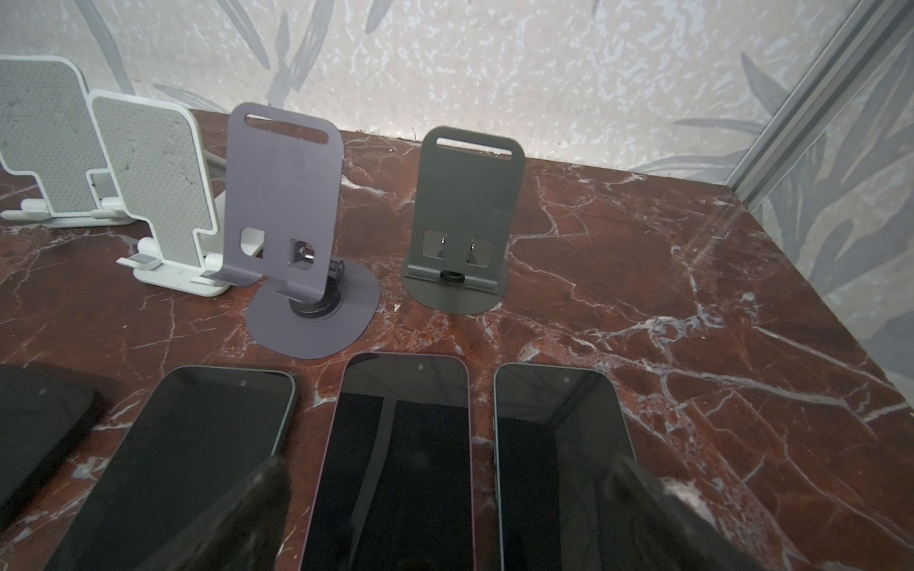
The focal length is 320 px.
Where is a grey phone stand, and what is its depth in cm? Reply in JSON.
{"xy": [468, 187], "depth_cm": 18.4}
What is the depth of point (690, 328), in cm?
23.5
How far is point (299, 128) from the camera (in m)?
0.152
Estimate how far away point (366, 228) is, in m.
0.277
